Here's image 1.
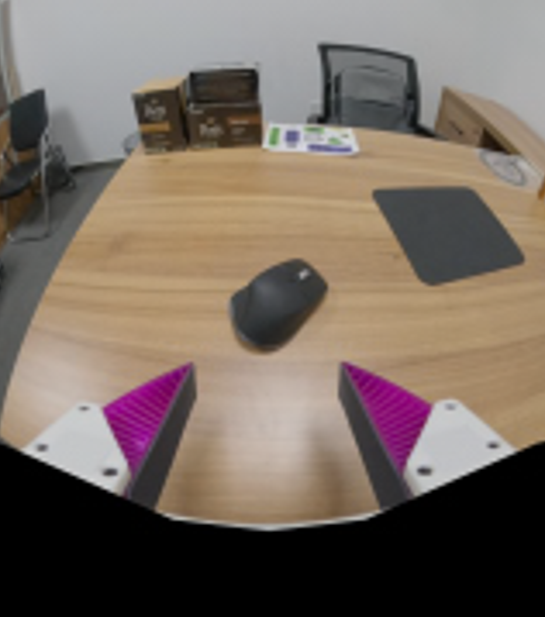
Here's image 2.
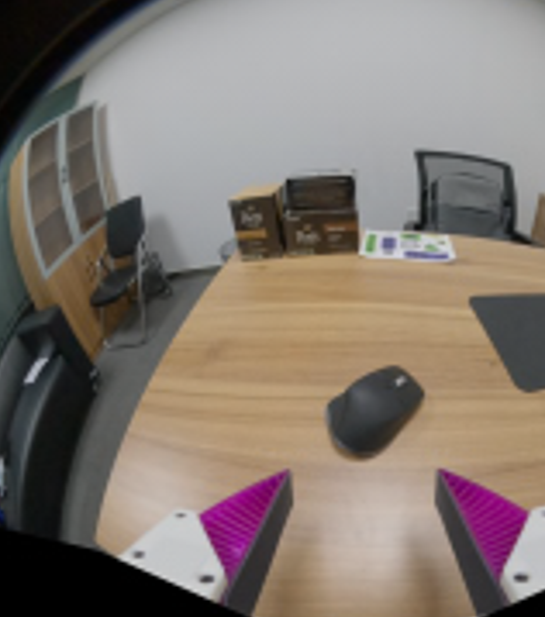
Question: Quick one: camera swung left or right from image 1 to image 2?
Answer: left

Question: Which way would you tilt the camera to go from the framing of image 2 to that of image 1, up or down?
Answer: down

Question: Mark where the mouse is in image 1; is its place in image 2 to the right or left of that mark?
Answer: right

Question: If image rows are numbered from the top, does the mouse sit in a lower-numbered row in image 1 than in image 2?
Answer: yes

